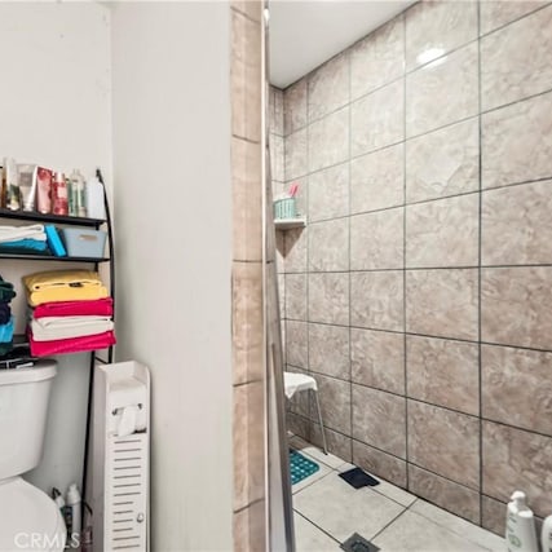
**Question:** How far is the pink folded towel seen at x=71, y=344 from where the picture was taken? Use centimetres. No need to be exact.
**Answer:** about 126 centimetres

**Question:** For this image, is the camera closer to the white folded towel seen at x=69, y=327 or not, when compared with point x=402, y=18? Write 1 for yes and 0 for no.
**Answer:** 0

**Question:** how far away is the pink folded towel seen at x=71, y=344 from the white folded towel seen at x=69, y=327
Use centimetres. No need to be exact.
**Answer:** about 5 centimetres

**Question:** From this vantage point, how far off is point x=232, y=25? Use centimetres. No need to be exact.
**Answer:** about 96 centimetres

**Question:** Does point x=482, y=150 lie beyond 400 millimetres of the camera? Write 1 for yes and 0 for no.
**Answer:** 1

